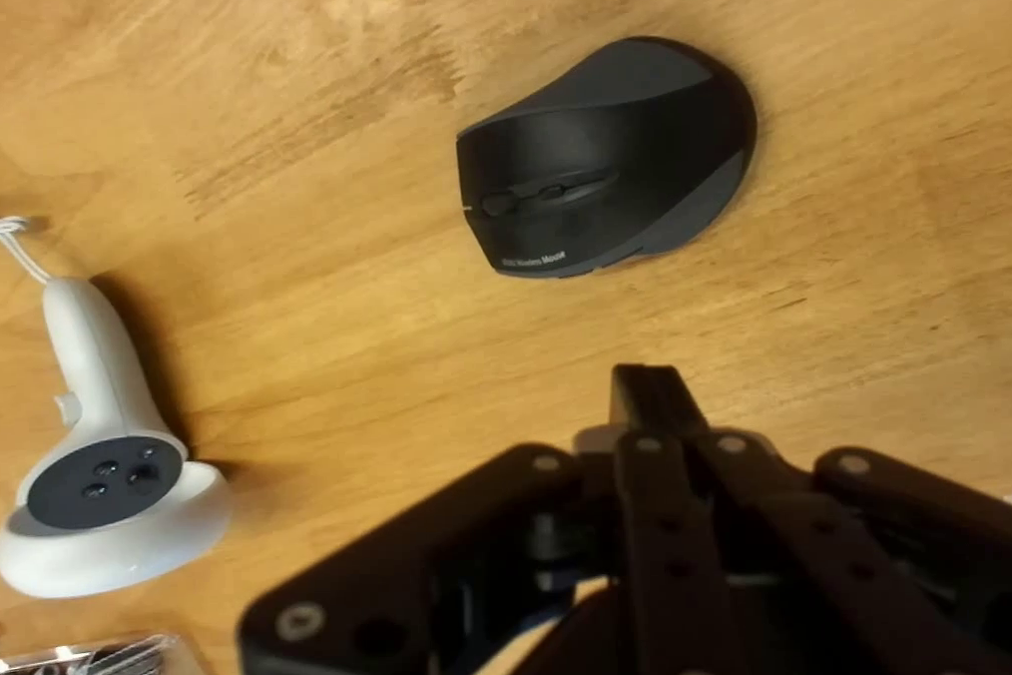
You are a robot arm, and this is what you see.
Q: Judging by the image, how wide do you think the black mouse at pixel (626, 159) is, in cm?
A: 6.8 cm or so.
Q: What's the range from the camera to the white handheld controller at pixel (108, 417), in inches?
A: Maybe 12.8 in.
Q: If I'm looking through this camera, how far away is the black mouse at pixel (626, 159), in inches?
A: I'd estimate 9.0 in.
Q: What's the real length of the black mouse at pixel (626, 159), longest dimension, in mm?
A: Somewhere around 103 mm.
